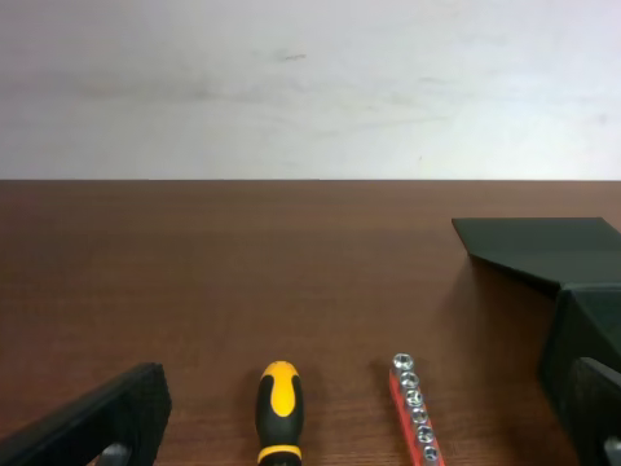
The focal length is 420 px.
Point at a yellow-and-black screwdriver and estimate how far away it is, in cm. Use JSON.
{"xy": [281, 392], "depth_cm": 26.4}
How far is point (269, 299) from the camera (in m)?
0.394
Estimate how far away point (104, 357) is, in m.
0.324
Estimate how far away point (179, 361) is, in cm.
32.4
